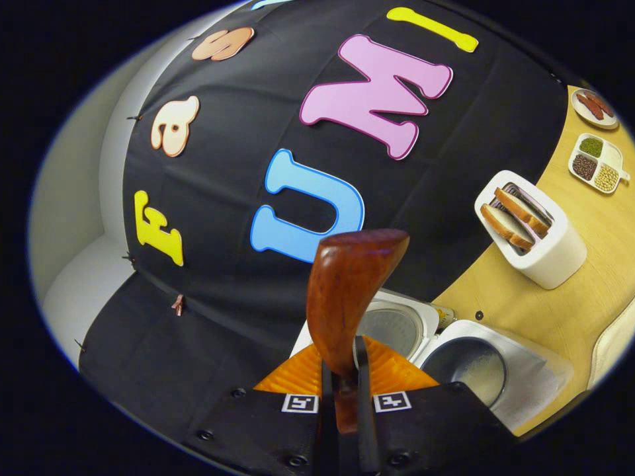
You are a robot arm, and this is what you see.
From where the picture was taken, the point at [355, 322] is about 83 millimeters away.
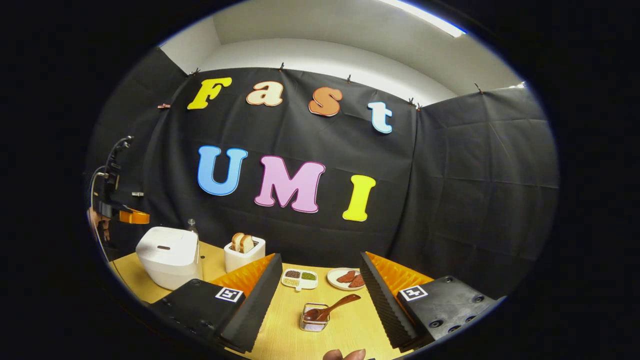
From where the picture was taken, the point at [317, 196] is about 922 millimeters away.
